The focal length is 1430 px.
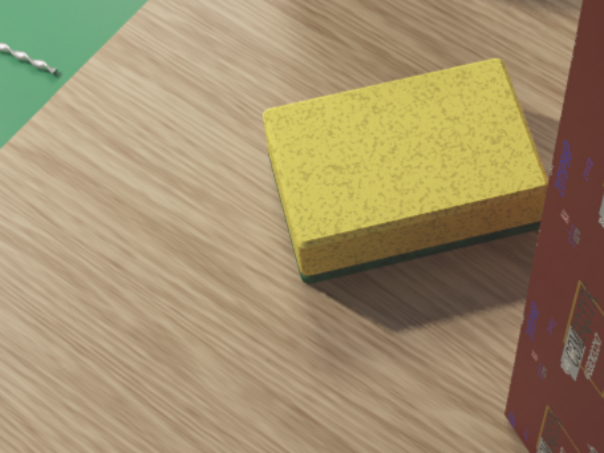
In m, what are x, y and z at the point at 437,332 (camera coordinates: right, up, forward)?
(0.049, -0.039, 0.521)

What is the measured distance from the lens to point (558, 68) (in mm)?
574

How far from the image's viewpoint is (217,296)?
53.3cm

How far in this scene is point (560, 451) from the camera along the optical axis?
18.14 inches

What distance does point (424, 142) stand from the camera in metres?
0.524

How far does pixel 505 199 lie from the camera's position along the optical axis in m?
0.512

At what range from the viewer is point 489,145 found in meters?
0.522

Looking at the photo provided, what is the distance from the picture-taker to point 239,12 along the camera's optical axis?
0.596m

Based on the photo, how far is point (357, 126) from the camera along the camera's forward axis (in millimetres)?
529

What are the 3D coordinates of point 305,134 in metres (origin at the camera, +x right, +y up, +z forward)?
(0.001, 0.034, 0.529)

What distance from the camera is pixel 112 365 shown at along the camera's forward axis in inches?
20.57
